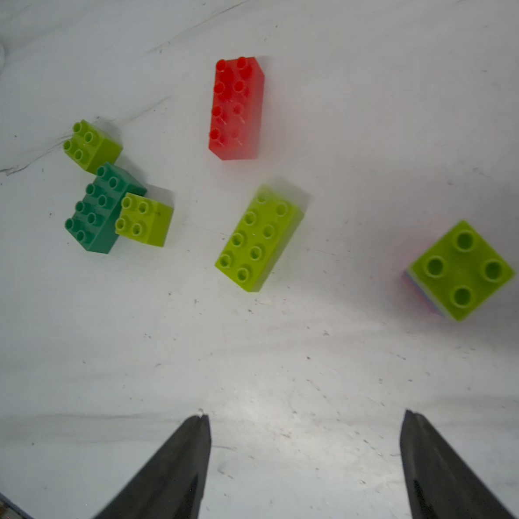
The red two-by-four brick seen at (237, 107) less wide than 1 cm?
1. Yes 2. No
2.

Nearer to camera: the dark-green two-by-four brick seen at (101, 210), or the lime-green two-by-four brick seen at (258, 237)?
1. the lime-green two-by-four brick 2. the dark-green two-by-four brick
1.

